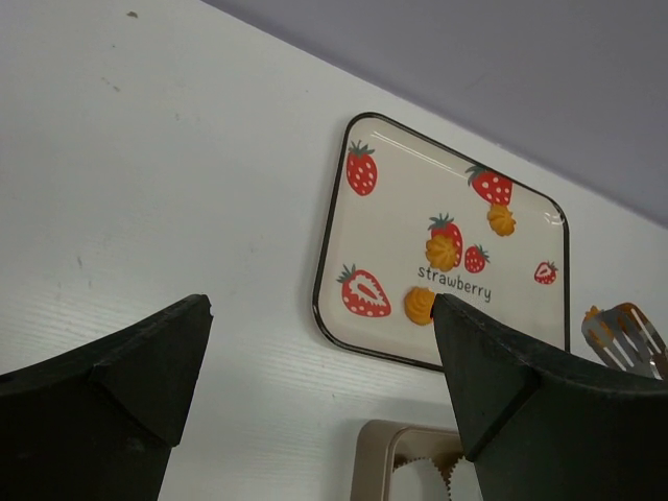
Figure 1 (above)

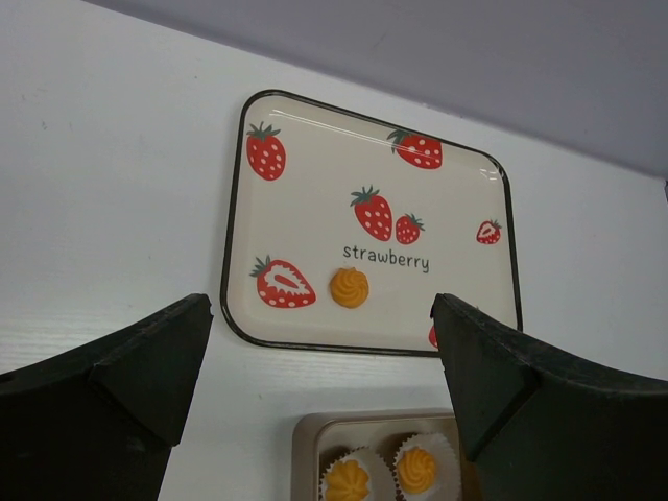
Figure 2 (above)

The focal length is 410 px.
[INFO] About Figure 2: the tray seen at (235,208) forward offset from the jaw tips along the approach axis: 19.5 centimeters
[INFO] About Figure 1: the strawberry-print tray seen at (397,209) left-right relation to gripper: Right
